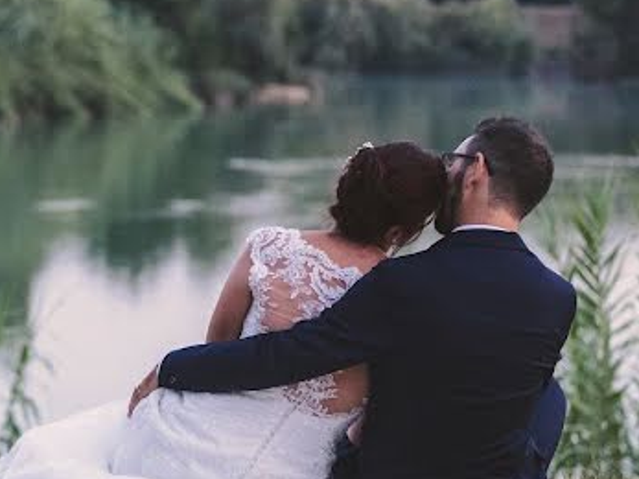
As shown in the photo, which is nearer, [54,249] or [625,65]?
[54,249]

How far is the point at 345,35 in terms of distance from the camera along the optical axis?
5759cm

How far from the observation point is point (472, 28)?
60.5 metres

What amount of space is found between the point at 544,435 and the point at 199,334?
9.57 metres

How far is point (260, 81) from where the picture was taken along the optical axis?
4815 cm

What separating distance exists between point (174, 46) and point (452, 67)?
16.8m

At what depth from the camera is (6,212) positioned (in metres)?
22.4

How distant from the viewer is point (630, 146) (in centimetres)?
3039

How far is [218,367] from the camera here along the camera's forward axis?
13.9 feet

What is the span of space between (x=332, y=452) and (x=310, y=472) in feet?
0.22

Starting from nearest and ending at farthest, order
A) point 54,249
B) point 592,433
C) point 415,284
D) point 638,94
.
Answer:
point 415,284, point 592,433, point 54,249, point 638,94

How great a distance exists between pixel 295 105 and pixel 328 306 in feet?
136

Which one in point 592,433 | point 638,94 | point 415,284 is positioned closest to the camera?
point 415,284

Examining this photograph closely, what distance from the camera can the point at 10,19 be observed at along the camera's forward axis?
39824mm

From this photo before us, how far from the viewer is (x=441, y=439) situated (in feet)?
13.9

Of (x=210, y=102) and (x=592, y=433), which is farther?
(x=210, y=102)

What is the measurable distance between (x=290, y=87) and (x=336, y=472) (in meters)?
44.2

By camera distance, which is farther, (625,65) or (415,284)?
(625,65)

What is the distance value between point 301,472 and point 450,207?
675 mm

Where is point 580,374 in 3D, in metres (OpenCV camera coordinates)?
(1.04, 0.54, 7.98)

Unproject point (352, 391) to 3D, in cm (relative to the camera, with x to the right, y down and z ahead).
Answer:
(7, 33, 429)

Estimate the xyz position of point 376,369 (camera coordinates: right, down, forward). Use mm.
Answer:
(121, 278, 4236)

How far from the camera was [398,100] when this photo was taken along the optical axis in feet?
150
